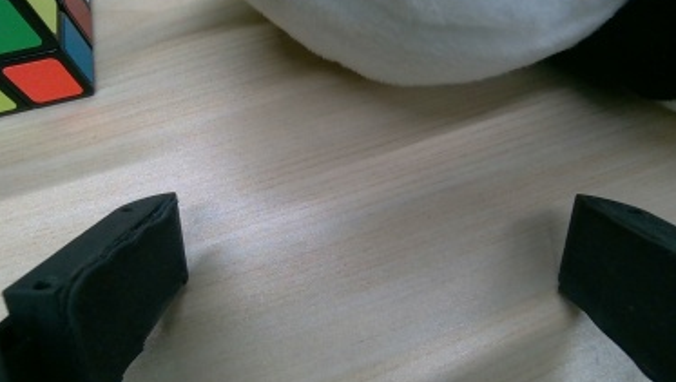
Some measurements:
Looking through the camera, the spot at [299, 73] is about 12.6 cm away.
From the camera, the spot at [274, 114] is more distant than the spot at [254, 294] by 2.3 cm.
Taking depth into account, the spot at [211, 252] and the spot at [174, 140] are 3.7 cm apart.
The spot at [211, 252] lies at roughly 10.1 cm from the camera.
The real-world distance between the spot at [274, 114] and the spot at [109, 89] is approximately 5.4 cm.
In this image, the depth of the spot at [174, 140] is roughly 11.5 cm.
The image puts the spot at [109, 89] at a depth of 12.4 cm.
